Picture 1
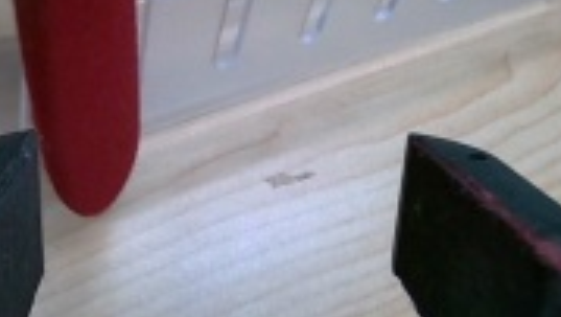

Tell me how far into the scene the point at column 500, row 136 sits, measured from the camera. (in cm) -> Approximately 33.7 centimeters.
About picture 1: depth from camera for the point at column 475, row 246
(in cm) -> Approximately 9.1 centimeters.
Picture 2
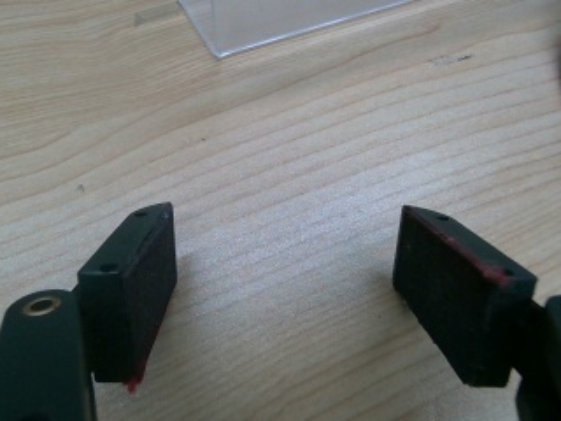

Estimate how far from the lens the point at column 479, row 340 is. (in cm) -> Approximately 8.8 centimeters.
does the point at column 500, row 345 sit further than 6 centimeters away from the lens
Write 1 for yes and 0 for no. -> 1
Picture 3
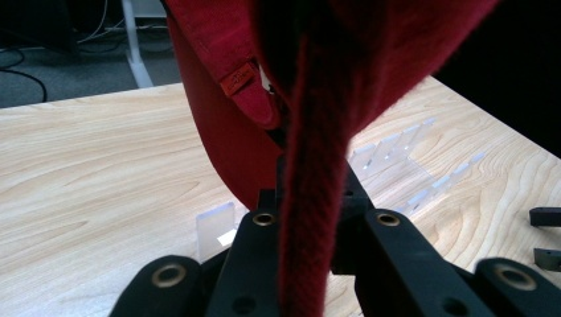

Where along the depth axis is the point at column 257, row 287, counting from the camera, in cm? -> Approximately 5.4 centimeters.
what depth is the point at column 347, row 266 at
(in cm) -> Approximately 8.2 centimeters.
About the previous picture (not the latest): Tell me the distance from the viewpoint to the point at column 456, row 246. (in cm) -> Approximately 9.5 centimeters.
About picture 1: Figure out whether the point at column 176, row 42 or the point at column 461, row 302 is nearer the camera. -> The point at column 461, row 302.
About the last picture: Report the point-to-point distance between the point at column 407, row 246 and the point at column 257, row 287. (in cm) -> Approximately 3.5 centimeters.
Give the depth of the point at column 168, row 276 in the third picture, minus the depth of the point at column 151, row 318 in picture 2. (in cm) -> -2.7 centimeters.
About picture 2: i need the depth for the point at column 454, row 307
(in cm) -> Approximately 9.5 centimeters.
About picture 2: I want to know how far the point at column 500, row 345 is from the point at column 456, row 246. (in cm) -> Approximately 2.3 centimeters.
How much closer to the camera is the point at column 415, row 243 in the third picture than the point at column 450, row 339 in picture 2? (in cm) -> 3.3 centimeters.
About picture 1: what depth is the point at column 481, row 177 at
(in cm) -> Approximately 9.4 centimeters.
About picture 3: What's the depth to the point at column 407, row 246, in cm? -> Approximately 6.4 centimeters.
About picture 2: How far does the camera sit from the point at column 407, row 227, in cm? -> Approximately 13.2 centimeters.
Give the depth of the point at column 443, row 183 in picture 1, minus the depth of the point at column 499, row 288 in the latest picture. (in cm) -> 4.3 centimeters.
